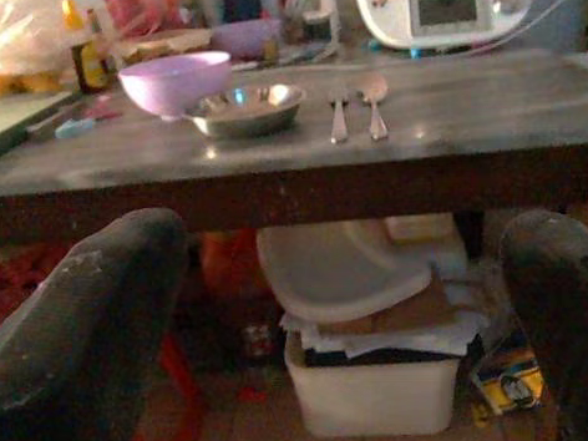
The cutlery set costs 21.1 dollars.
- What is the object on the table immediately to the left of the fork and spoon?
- It is a shiny metal bowl.
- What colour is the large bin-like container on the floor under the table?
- The container under the table is white.
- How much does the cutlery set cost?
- The cutlery set costs 21.1 dollars.
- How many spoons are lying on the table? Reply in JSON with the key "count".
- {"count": 1}
- Find the depth of the spot at column 310, row 429. Answer in inches. Answer in JSON.
- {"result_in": 39.8}
